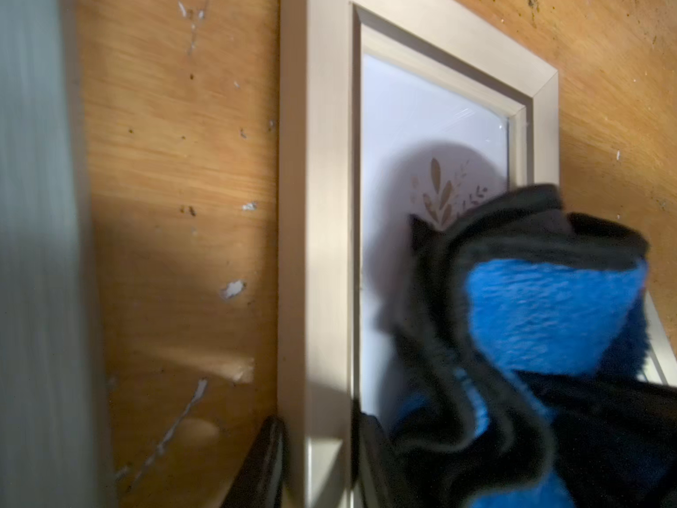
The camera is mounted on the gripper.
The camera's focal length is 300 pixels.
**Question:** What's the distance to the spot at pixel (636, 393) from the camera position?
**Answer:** Around 0.103m.

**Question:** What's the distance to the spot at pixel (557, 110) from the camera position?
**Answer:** Around 0.176m.

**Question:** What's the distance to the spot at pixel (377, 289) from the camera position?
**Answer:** Around 0.109m.

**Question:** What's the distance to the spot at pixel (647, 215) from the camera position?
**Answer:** Around 0.293m.

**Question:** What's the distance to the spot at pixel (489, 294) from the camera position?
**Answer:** Around 0.097m.

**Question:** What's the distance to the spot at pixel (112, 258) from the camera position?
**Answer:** Around 0.072m.

